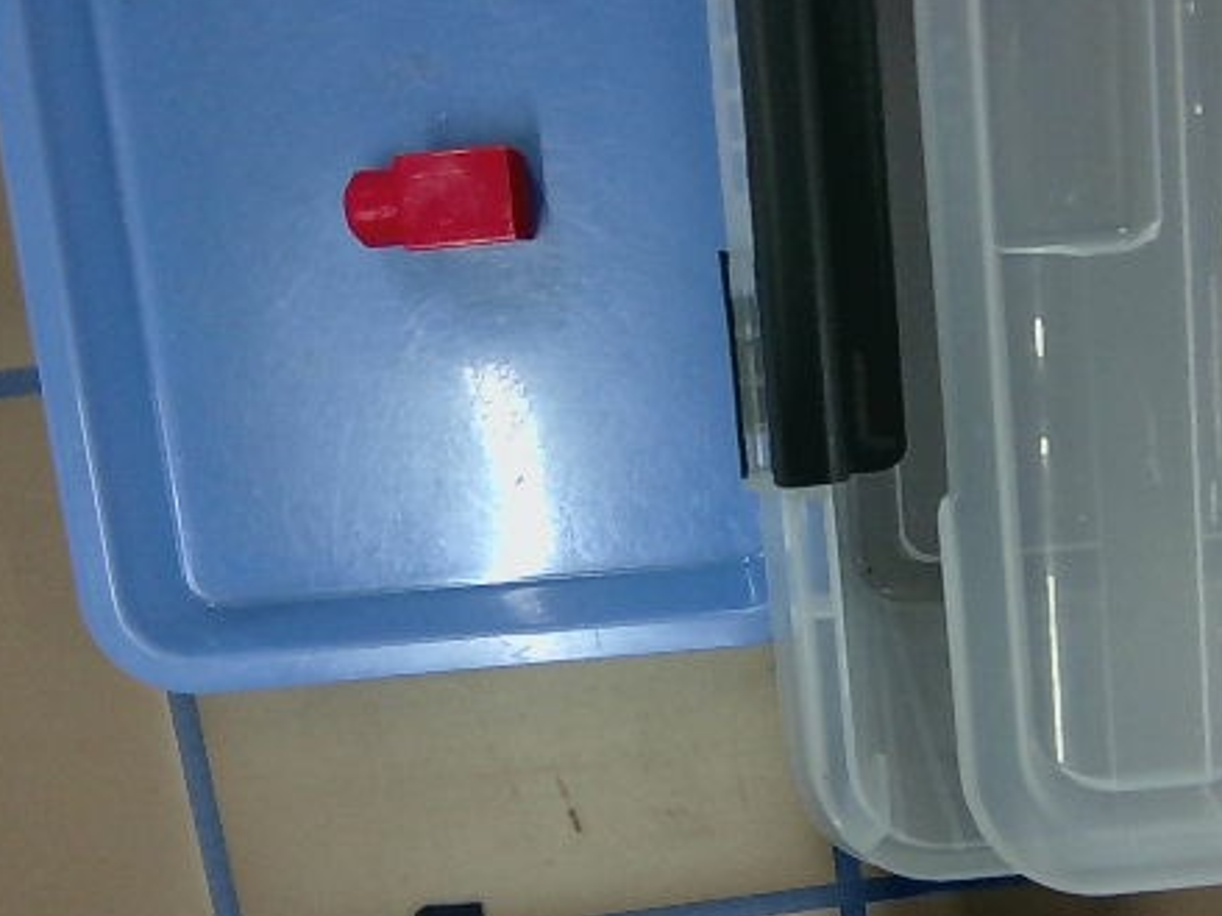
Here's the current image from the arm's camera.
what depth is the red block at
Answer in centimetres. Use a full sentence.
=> The red block sits 43 centimetres from the camera.
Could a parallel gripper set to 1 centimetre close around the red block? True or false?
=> false
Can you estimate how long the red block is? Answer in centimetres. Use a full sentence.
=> Along its longest axis, the red block measures 6 centimetres.
